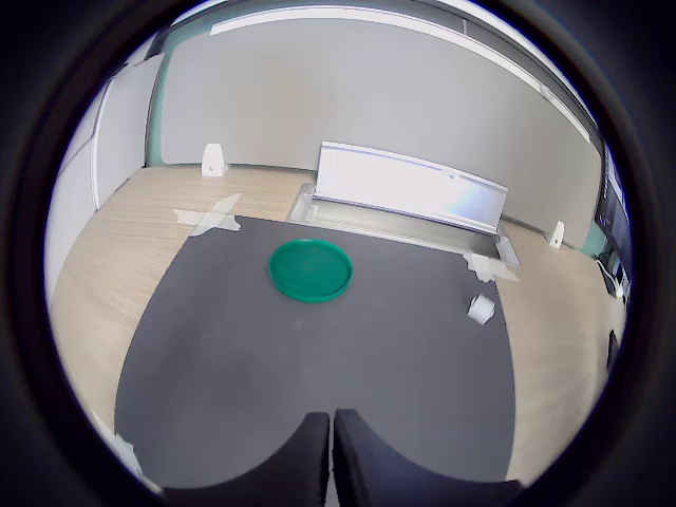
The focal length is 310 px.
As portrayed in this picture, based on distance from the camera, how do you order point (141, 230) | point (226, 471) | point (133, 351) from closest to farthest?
point (226, 471) → point (133, 351) → point (141, 230)

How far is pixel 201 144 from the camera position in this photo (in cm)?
42.9

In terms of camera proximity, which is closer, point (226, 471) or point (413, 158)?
point (226, 471)

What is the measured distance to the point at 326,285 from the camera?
30.0 centimetres

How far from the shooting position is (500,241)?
1.420ft

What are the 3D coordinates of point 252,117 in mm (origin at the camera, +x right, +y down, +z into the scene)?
(-139, -228, 396)

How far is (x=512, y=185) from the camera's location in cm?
40.9

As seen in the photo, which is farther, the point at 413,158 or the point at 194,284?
the point at 413,158

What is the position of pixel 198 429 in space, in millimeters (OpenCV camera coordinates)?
(-114, 134, 164)

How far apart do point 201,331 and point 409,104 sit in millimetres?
388

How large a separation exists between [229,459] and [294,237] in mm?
273

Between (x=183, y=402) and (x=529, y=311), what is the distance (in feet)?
1.338

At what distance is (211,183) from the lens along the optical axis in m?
0.436

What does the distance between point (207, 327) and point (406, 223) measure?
0.330 metres

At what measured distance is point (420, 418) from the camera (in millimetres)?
203

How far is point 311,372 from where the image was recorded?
0.228 m

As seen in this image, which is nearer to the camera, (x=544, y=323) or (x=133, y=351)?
(x=133, y=351)

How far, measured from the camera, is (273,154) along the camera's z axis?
1.443 ft

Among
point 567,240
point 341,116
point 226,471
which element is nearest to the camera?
point 226,471

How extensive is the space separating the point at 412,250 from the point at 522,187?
26.5cm

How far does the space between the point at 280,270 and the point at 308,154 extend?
0.218 metres

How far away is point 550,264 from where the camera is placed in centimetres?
40.0

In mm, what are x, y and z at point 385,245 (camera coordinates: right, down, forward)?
(53, -20, 362)
